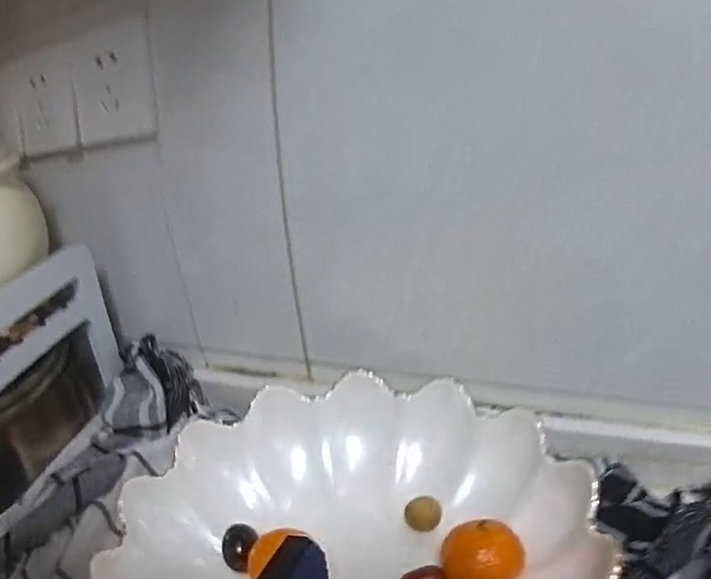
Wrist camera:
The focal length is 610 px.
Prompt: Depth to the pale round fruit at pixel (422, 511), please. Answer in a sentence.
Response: It's roughly 0.356 m from the lens.

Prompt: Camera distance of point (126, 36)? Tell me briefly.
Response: About 0.408 m.

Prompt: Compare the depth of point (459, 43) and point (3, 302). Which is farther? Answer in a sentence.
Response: It would be point (3, 302).

